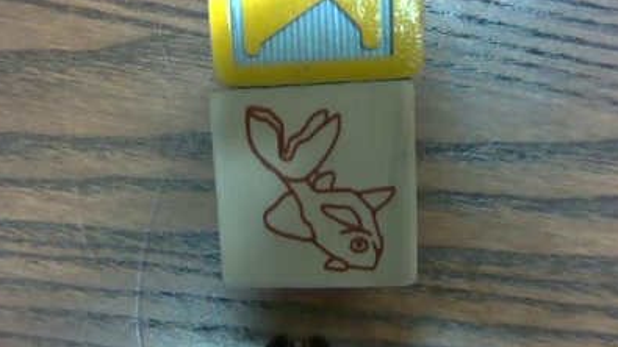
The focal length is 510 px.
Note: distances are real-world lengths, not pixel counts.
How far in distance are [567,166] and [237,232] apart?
0.067 metres

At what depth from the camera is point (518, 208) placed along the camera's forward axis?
10.3 centimetres

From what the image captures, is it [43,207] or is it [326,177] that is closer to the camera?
[326,177]

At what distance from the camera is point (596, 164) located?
10.0cm

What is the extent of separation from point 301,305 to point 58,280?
0.183 feet

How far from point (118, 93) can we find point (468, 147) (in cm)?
7.3

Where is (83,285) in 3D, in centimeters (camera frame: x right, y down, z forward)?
(-5.1, 2.5, 11.4)

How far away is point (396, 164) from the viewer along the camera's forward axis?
0.073 m

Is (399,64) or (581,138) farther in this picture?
(581,138)

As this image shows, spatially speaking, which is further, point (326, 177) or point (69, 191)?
point (69, 191)

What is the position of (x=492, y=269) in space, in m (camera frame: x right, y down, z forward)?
(0.038, 0.020, 0.105)

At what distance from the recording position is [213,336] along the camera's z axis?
0.369 feet

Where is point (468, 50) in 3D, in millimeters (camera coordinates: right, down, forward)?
(31, -24, 100)

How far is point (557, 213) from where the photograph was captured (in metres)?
0.102

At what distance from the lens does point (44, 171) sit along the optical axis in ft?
0.362

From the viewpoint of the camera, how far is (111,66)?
106 millimetres

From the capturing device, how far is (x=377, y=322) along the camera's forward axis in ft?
0.357

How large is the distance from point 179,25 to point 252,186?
0.046 metres

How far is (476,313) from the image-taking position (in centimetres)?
10.7
